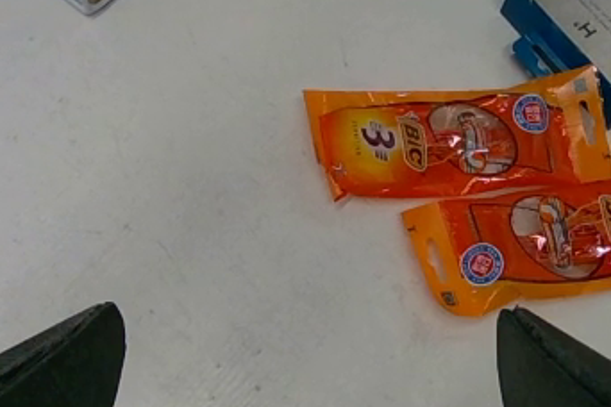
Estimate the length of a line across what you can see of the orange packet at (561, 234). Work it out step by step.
Real size: about 6.6 cm
Opposite edges: (553, 185), (572, 294)
Size in the image = sqrt((572 - 553)^2 + (294 - 185)^2) = 111 px
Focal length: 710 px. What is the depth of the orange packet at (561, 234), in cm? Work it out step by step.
Distance = focal length * real size / size in the image = 710 * 6.6 / 111 = 42.2 cm
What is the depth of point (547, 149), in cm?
42.9
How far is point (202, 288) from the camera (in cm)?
40.5
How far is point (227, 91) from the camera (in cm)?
44.8
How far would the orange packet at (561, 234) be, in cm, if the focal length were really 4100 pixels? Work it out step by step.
Distance = focal length * real size / size in the image = 4100 * 6.6 / 111 = 243.8 cm
